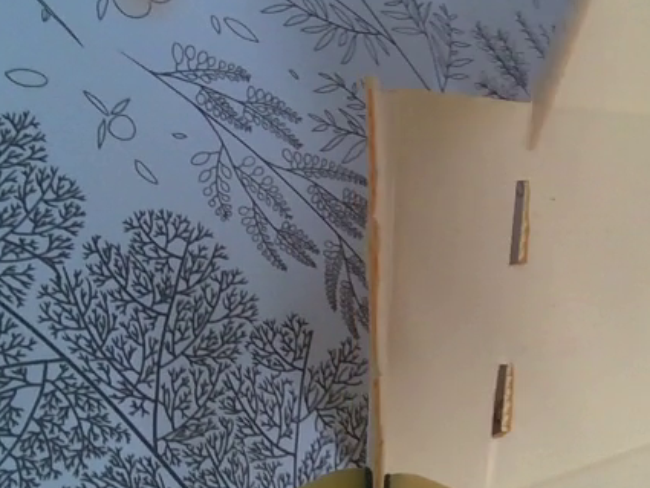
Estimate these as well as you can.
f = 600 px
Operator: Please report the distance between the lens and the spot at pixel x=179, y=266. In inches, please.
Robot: Approx. 5.4 inches
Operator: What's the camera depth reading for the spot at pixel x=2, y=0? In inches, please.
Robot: Approx. 5.2 inches
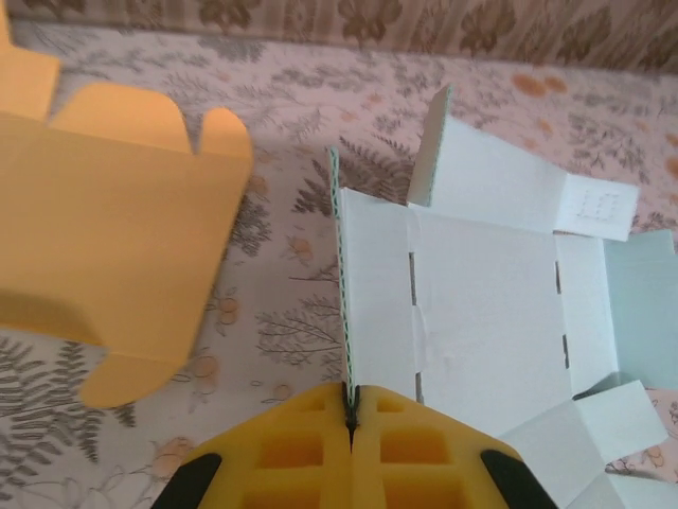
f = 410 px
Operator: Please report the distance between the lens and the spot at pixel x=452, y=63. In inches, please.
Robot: Approx. 17.3 inches
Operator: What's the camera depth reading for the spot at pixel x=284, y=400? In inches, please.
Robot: Approx. 8.5 inches
